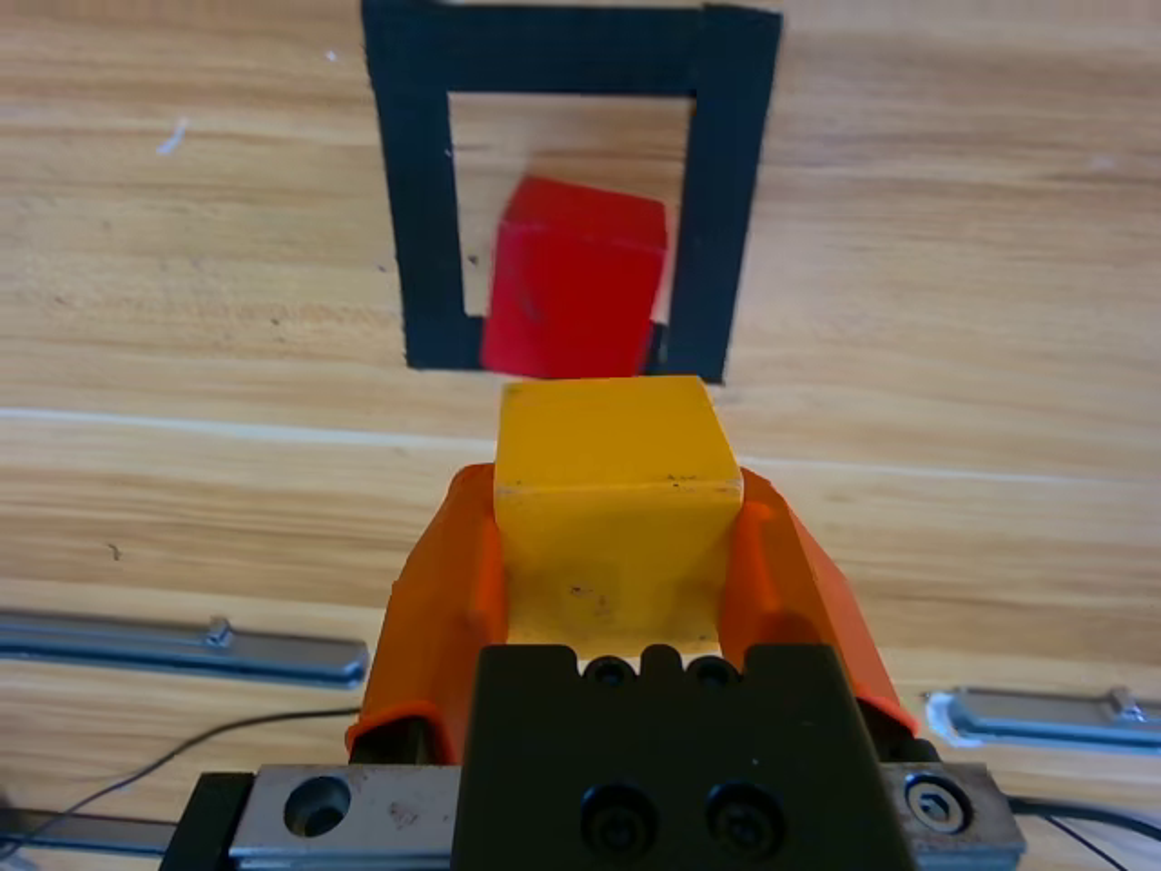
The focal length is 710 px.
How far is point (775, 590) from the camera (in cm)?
10.5
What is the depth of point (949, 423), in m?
0.229
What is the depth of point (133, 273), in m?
0.220
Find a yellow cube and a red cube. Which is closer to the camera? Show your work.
Yellow cube: at (619, 479), depth ~ 12.0 cm
Red cube: at (577, 249), depth ~ 16.0 cm
Compare the depths: 12.0 < 16.0
Answer: yellow cube
